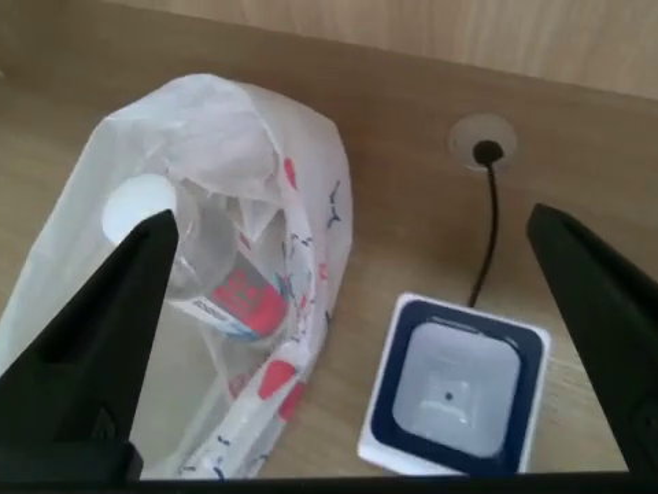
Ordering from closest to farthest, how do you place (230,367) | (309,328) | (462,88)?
(309,328)
(230,367)
(462,88)

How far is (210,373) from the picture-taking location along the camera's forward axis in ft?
1.144

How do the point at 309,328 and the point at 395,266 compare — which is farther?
the point at 395,266

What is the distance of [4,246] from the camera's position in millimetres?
445

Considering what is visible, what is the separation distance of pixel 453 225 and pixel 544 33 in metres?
0.171

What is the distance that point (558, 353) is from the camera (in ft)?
1.037

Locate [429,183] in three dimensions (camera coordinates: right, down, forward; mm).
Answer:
(87, -55, 390)

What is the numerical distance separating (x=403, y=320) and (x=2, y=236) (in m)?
0.426

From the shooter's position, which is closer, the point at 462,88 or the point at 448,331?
the point at 448,331

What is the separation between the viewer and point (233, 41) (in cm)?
50.7

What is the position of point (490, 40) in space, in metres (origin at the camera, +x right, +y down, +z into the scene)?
(0.139, -0.178, 0.388)

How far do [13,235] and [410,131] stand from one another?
413mm

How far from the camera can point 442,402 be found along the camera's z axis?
260 millimetres

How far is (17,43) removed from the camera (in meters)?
0.536

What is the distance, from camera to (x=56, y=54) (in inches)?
22.16

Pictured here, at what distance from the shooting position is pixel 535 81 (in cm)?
40.7

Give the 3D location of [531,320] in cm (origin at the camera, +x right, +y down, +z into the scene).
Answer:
(14.6, 5.3, 32.7)

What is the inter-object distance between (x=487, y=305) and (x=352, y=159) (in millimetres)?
175

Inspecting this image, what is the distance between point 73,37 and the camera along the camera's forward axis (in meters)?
0.571

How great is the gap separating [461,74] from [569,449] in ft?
1.070

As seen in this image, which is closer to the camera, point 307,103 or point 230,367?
point 230,367

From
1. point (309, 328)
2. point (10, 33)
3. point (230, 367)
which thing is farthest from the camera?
point (10, 33)

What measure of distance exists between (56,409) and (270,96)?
0.258m
